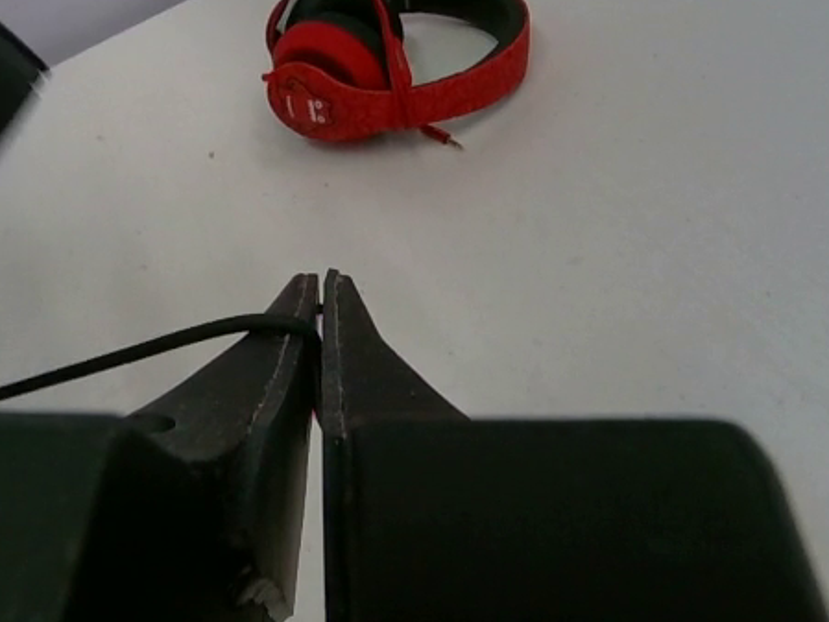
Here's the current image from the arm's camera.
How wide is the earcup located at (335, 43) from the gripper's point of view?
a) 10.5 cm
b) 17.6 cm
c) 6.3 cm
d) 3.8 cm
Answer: d)
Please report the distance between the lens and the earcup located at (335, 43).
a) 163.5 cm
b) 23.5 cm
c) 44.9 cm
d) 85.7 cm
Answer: c)
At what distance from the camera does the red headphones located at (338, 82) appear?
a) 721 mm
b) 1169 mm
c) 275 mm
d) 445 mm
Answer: d)
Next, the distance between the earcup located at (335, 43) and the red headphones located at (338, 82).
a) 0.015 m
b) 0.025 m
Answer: b)
